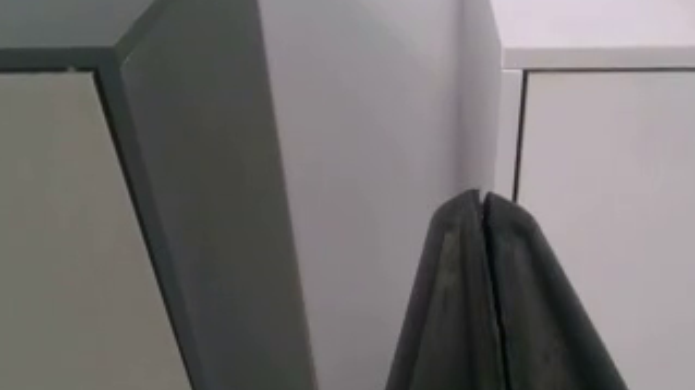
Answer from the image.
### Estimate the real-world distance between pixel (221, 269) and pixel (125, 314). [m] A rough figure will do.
0.08m

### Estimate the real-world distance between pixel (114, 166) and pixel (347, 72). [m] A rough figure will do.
0.28m

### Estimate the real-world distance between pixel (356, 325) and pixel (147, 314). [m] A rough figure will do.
0.37m

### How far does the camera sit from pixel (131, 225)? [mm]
373mm

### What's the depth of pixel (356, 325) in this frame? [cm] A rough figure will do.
75cm

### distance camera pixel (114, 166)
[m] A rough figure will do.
0.35m

